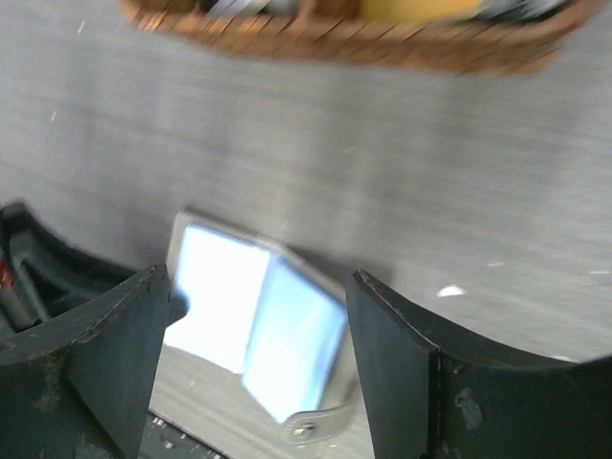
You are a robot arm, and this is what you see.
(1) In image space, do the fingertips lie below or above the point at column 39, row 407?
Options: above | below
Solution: above
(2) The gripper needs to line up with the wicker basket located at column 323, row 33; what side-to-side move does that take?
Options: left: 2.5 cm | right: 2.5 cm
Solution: right: 2.5 cm
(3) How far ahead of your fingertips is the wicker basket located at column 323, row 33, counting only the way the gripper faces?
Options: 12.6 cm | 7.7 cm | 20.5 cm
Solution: 7.7 cm
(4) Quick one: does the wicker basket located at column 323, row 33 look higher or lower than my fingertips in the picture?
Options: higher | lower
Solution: higher
